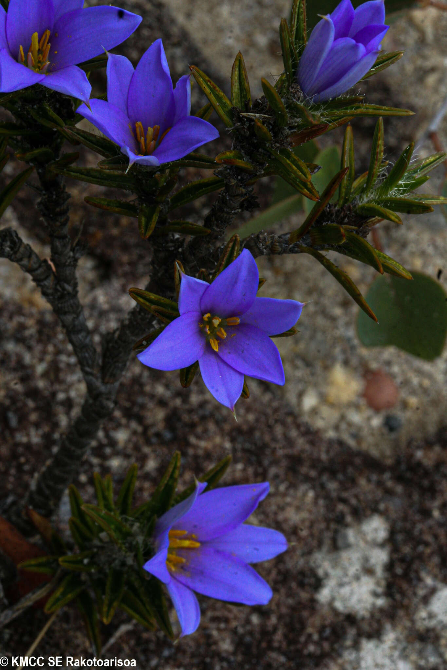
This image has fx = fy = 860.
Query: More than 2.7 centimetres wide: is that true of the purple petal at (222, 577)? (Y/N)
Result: N.
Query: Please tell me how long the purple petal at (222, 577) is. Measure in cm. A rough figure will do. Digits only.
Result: 3
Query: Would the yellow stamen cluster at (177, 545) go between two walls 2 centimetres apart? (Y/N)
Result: Y.
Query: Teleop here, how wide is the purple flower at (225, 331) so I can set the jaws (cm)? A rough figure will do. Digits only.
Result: 3
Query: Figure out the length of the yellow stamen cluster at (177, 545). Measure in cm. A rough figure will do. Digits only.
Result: 1
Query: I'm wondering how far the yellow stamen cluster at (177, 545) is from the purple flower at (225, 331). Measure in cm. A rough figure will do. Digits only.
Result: 6
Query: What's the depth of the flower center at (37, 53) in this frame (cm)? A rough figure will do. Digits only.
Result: 19
